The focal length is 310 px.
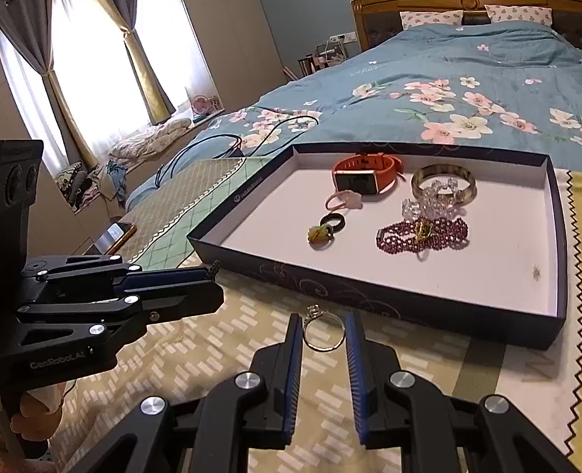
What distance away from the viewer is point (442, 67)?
0.808 metres

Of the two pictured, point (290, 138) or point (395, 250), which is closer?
point (395, 250)

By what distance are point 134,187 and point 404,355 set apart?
2.258m

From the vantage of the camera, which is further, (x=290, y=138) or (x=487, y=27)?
(x=487, y=27)

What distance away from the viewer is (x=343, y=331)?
18.9 centimetres

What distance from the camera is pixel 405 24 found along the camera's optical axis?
164.6 cm

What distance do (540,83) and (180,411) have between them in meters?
1.173

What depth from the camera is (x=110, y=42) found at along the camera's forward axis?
1.852m

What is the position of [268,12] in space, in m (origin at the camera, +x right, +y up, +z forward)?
(-0.272, 2.159, 2.428)

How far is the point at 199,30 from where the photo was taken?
6.743ft

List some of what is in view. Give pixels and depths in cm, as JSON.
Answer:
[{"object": "stone", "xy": [323, 331], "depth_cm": 19.3}, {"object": "tray", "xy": [421, 301], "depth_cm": 15.5}, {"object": "phone", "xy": [116, 233], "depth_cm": 42.6}]

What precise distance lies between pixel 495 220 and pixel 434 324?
116 mm

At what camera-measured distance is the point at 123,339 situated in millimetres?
119

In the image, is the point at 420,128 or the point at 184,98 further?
the point at 184,98

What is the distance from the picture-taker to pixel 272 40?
2.608 m

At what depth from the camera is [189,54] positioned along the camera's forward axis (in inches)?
87.57

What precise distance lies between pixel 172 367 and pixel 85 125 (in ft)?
8.194

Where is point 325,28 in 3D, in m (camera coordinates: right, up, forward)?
(0.249, 1.803, 2.236)
